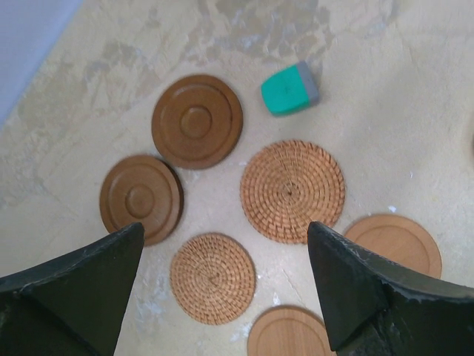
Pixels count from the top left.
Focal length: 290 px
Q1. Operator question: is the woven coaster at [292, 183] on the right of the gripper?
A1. yes

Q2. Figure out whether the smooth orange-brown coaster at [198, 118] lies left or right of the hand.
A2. left

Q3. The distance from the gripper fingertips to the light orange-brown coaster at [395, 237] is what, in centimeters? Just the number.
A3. 20.0

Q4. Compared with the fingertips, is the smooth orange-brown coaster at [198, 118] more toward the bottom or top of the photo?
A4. top

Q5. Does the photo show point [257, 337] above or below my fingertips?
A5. below

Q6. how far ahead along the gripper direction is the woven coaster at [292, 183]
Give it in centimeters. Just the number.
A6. 11.8

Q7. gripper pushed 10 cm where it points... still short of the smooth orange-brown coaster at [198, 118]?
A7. yes

